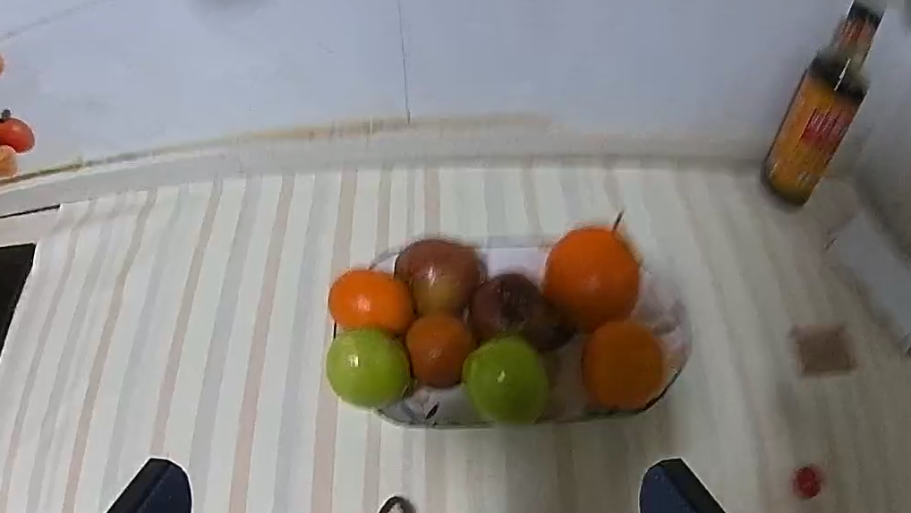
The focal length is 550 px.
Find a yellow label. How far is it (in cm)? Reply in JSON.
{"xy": [819, 120], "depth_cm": 39.6}
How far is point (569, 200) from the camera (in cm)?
51.1
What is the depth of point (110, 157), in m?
0.53
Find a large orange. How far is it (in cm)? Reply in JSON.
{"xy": [590, 277], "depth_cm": 37.9}
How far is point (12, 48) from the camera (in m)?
0.39
